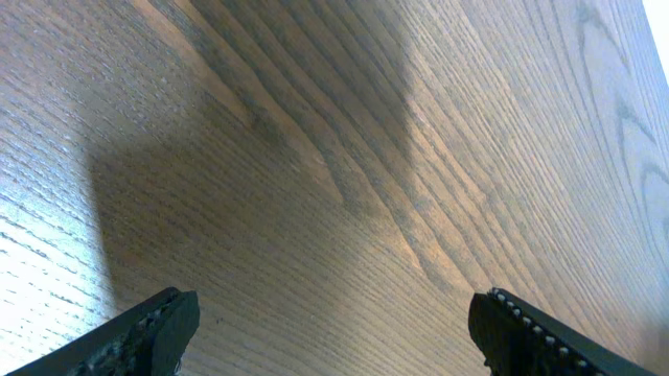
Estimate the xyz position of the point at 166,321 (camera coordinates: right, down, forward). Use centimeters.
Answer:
(-4.3, 3.3, 8.5)

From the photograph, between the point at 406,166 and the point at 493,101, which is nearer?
the point at 406,166

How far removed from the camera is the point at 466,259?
0.745 feet

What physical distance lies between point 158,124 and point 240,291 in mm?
78

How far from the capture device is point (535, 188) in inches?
10.30

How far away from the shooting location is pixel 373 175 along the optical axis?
0.18 m

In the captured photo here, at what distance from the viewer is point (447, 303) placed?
221 millimetres

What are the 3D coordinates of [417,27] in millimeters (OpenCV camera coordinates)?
(45, -90, 189)

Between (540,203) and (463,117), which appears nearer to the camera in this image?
(463,117)

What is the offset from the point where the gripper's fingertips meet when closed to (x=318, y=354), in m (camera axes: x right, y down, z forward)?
(-0.009, 0.052, 0.078)

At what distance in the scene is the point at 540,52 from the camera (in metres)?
0.25

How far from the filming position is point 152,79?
4.97 inches

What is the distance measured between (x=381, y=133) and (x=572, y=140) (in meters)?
0.20

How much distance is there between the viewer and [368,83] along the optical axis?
0.18 meters

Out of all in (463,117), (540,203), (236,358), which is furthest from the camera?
(540,203)

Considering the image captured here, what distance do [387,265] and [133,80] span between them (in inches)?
5.87

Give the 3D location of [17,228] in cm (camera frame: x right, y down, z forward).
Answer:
(-10.5, 1.3, 11.0)

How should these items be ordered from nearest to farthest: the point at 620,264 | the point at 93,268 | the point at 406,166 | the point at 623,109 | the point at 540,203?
the point at 93,268
the point at 406,166
the point at 540,203
the point at 623,109
the point at 620,264

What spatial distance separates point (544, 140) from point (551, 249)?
92 mm

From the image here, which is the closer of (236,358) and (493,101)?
(236,358)

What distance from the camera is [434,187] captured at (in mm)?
206

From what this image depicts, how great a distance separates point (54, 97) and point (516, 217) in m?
0.27

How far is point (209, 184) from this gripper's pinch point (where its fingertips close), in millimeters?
77

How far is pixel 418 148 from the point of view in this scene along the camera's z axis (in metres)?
0.20

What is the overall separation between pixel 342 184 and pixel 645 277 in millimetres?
437

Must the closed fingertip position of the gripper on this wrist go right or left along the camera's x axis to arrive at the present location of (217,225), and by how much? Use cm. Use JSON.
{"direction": "left", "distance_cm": 4.9}

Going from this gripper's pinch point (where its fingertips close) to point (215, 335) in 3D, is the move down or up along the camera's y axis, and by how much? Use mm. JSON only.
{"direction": "down", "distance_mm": 30}
